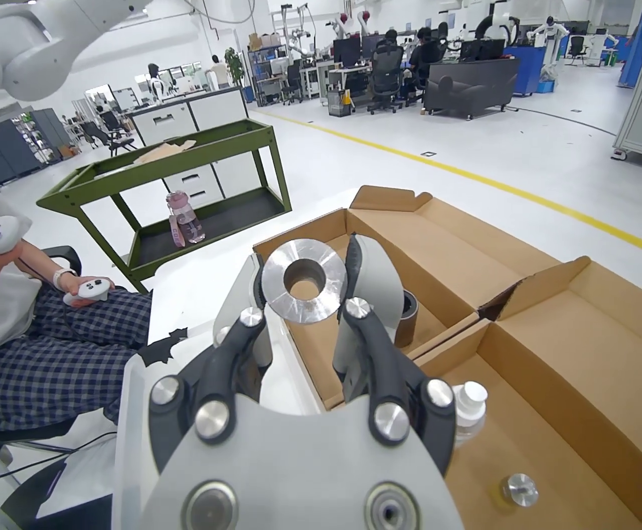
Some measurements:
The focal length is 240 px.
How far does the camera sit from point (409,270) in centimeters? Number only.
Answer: 38.1
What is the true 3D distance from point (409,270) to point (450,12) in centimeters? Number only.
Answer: 469.2
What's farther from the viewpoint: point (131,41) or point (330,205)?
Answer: point (131,41)
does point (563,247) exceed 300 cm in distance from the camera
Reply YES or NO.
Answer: NO.
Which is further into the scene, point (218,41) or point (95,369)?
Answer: point (218,41)
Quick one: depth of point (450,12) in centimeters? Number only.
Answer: 301.7
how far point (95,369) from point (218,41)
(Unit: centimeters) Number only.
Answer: 725.8
